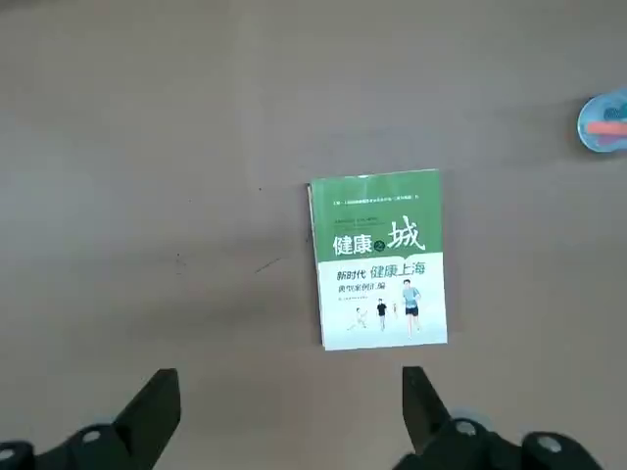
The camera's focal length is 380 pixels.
> Which way should you move, and how far in each direction, so you point directly at the book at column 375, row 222?
Right: 3.5 inches and up: 1.2 inches
> Along the line the hand is pointing, how far ahead of the fingertips does the book lie?
14.3 inches
